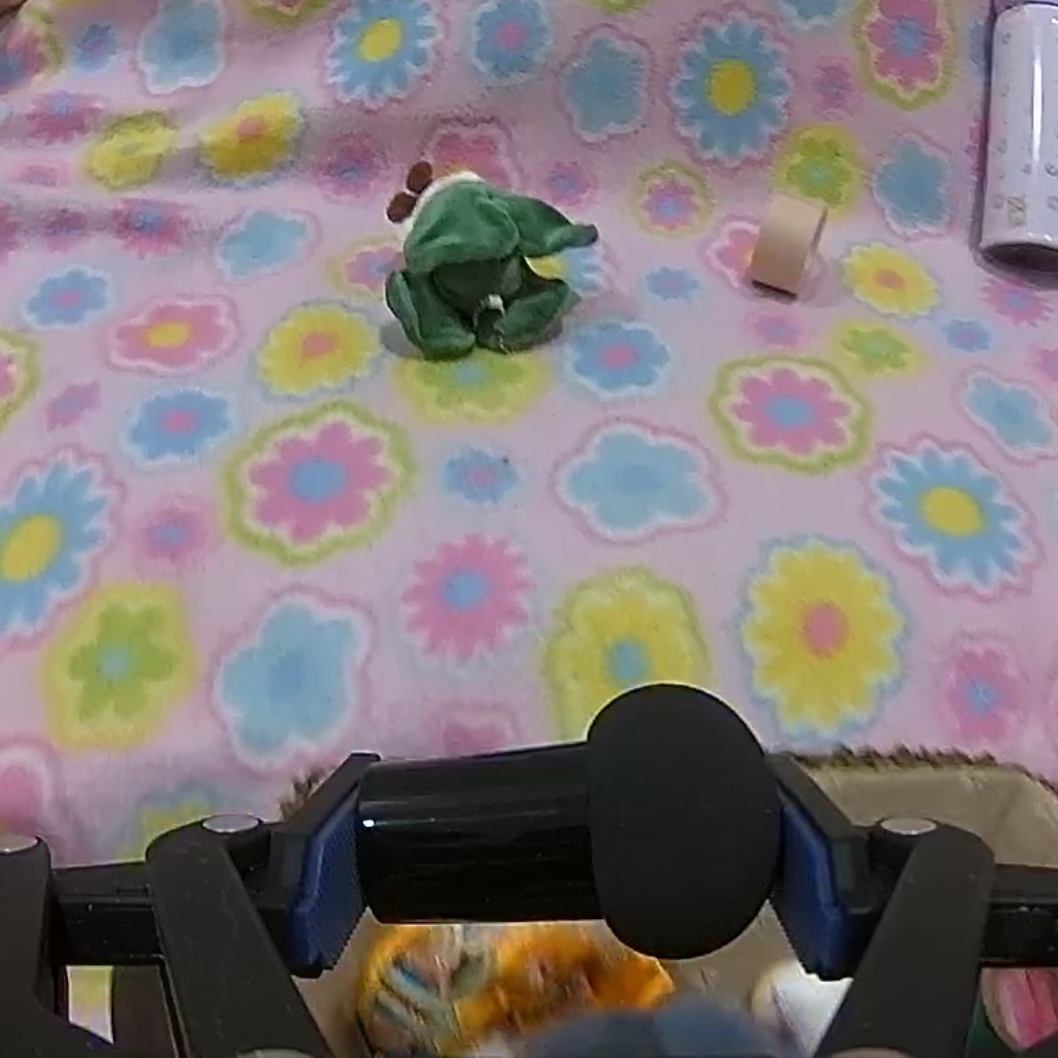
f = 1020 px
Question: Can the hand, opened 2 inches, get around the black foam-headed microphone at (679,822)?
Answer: Yes.

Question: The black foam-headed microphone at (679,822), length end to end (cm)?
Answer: 3.5

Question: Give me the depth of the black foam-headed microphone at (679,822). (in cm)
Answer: 12.2

